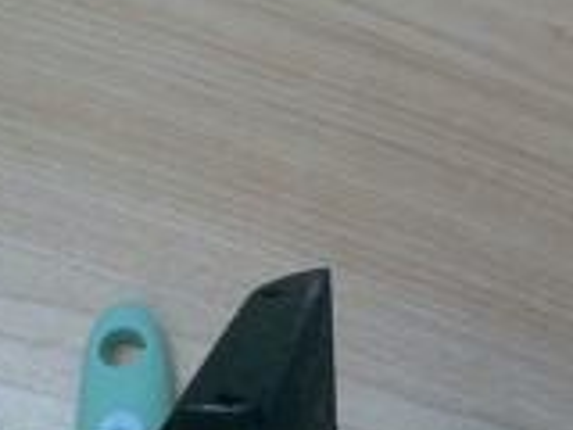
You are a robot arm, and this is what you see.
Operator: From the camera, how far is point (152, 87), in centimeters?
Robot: 17.7 cm
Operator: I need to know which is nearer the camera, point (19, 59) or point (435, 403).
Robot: point (435, 403)
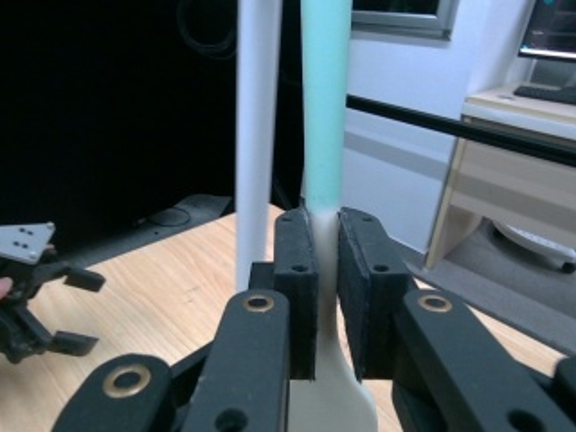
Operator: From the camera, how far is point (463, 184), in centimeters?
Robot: 154.1 cm
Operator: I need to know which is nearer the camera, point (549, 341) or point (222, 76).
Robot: point (549, 341)
